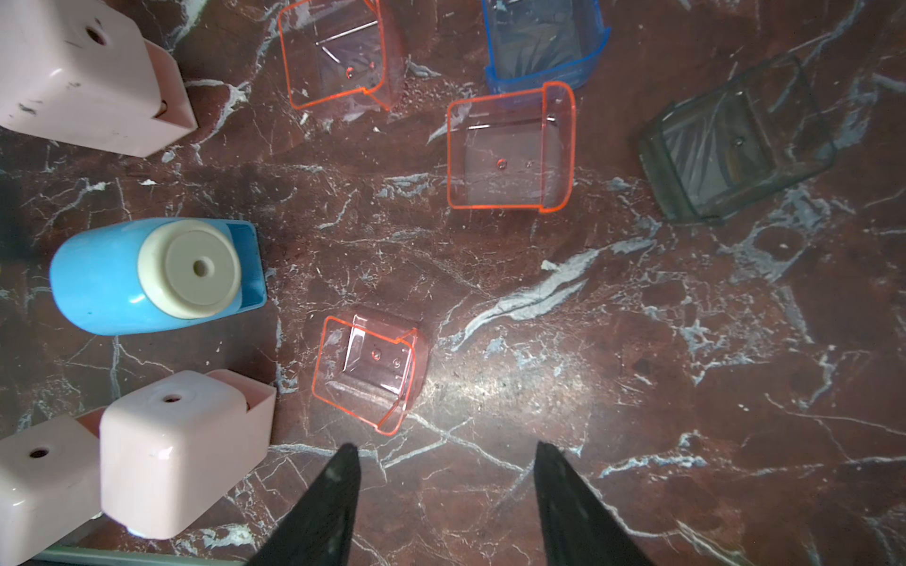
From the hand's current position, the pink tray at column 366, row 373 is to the left.
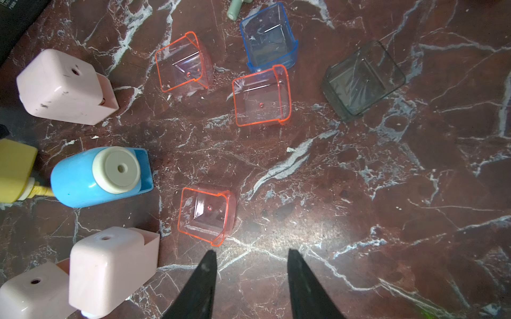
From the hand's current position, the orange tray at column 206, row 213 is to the left.
